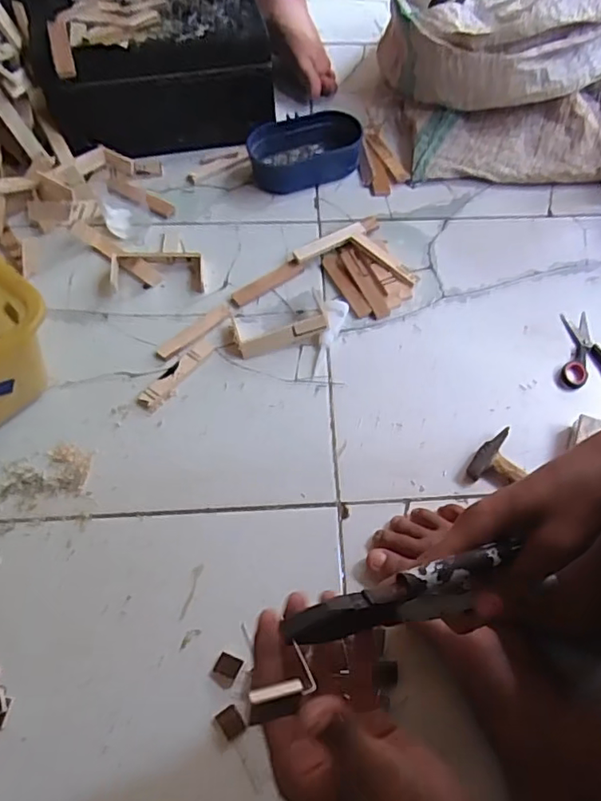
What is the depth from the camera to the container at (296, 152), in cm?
77.1
